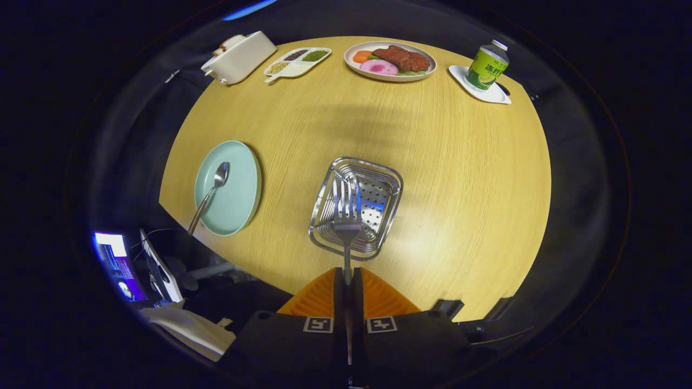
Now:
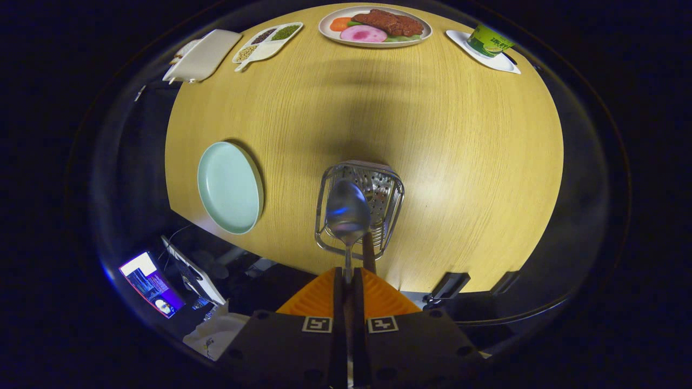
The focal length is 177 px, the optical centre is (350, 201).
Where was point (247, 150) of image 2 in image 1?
[255, 154]
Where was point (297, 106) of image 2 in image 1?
[312, 124]
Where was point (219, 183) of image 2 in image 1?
[218, 183]
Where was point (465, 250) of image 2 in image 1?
[458, 275]
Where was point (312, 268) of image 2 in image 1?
[291, 288]
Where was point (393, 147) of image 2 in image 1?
[392, 167]
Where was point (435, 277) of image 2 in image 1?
[427, 305]
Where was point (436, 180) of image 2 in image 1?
[429, 199]
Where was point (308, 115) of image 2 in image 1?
[320, 132]
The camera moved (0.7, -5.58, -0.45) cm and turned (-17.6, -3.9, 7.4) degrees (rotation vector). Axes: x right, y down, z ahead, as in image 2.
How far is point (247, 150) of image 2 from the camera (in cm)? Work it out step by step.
Match in image 1: (255, 154)
Lens distortion: too large to triangulate
Depth by eye ≈ 26.8 cm
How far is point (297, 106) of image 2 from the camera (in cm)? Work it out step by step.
Match in image 1: (312, 124)
Lens distortion: too large to triangulate
Depth by eye ≈ 22.7 cm
